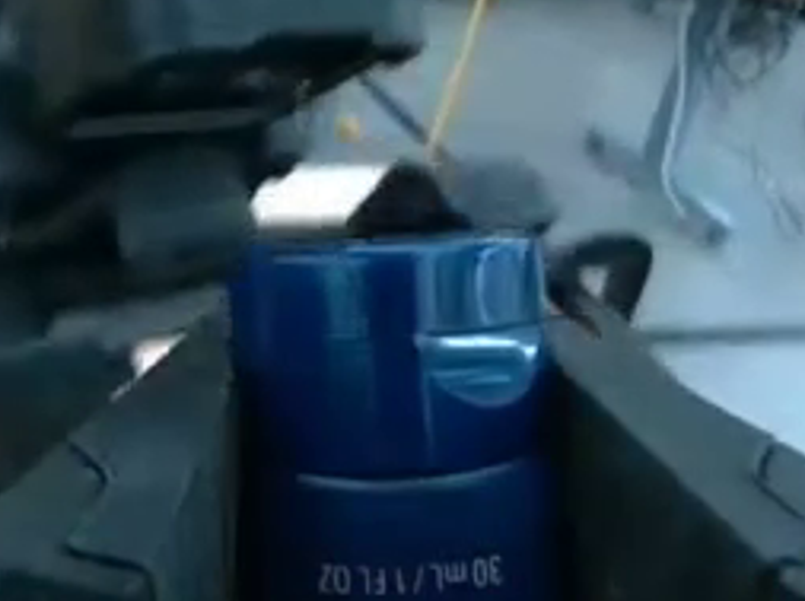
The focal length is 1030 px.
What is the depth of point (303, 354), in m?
0.087
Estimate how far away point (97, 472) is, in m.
0.069
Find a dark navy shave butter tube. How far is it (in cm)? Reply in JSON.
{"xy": [392, 367], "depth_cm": 8.4}
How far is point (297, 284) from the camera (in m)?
0.088
